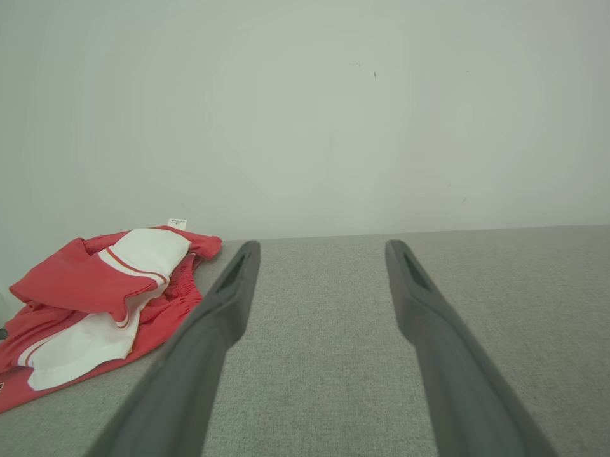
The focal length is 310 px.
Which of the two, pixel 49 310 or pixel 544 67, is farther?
pixel 544 67

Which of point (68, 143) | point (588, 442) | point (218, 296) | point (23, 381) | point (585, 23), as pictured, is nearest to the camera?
point (218, 296)

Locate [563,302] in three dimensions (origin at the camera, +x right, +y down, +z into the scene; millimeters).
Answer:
(260, 74, 287)

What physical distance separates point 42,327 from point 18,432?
0.336ft

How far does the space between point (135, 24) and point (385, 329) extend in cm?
65.5

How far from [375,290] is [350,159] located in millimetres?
345

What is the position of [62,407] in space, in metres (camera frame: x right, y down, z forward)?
(-0.206, 0.152, 0.252)

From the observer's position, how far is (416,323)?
3.22 inches

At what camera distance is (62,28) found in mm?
568

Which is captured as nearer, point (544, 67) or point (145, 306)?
point (145, 306)

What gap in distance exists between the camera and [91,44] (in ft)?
1.89

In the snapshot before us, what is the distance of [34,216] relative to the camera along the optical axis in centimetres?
71.6

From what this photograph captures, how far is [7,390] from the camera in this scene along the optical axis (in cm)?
27.6

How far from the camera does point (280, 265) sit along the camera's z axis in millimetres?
418

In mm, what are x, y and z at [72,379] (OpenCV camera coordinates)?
(-210, 136, 271)

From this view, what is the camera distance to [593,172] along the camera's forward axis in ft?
1.89

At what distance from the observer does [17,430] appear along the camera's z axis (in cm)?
23.9

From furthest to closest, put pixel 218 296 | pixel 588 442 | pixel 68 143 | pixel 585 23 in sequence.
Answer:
pixel 68 143, pixel 585 23, pixel 588 442, pixel 218 296

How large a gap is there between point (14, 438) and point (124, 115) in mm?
563

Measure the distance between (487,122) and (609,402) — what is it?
19.99 inches

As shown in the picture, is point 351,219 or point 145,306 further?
point 351,219

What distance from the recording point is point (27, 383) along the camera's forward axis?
276mm

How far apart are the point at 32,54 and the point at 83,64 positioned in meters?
0.10
